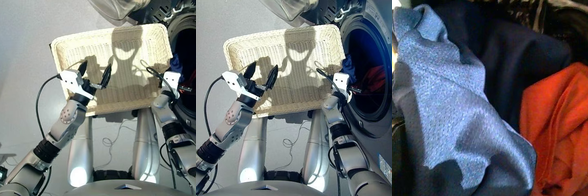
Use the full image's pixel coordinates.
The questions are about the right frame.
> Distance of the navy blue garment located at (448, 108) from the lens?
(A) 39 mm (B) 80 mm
(B)
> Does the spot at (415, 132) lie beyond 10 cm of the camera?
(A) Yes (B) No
(B)
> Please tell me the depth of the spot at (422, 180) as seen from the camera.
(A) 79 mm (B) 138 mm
(A)
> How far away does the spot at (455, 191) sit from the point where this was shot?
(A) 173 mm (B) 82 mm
(B)
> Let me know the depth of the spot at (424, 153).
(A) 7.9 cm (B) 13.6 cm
(A)
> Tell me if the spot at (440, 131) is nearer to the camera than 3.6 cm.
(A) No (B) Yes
(A)
